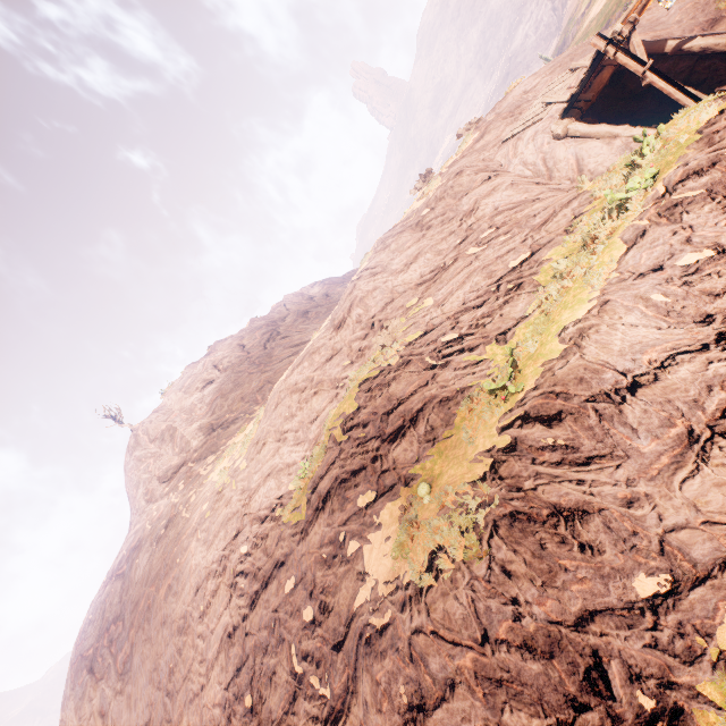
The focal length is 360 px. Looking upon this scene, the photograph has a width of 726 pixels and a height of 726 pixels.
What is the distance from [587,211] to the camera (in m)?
8.32

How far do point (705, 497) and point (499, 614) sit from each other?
2.50 m

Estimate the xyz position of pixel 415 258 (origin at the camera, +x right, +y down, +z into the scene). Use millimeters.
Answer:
(1919, -3817, 13203)

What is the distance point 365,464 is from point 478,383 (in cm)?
307

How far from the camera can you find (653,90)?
44.6ft

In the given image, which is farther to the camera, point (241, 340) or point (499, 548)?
point (241, 340)

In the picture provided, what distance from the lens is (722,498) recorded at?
3.62 meters

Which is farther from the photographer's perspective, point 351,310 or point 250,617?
point 351,310

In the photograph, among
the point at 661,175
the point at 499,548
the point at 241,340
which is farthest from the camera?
the point at 241,340

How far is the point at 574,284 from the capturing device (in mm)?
6395

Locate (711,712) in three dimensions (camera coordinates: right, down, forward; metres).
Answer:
(2.86, 2.87, 2.98)

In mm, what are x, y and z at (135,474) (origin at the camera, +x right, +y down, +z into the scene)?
(-19159, 9412, 30578)

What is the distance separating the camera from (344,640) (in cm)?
626

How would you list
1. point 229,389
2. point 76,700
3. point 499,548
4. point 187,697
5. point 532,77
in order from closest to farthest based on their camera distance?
1. point 499,548
2. point 187,697
3. point 532,77
4. point 76,700
5. point 229,389

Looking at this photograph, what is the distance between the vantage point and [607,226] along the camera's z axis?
6.43 m

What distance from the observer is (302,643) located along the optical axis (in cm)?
729

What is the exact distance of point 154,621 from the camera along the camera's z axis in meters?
15.7

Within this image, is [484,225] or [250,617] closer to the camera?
[250,617]

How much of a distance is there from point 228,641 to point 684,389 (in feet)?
39.2

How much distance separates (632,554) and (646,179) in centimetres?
595

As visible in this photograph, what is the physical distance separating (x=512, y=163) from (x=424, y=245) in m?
4.05

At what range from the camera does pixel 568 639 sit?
3834 millimetres

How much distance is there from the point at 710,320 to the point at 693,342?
373 millimetres
